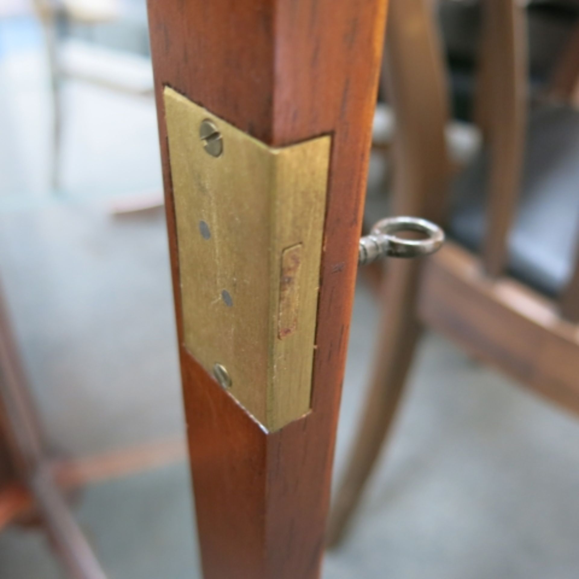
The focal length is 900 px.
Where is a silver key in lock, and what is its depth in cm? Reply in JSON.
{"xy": [398, 244], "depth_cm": 22.5}
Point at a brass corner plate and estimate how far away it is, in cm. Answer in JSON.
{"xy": [249, 256], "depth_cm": 19.1}
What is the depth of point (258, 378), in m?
0.207
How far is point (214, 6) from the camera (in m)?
0.176
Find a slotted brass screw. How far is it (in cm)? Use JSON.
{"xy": [211, 138], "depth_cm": 18.7}
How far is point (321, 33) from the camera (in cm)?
17.1
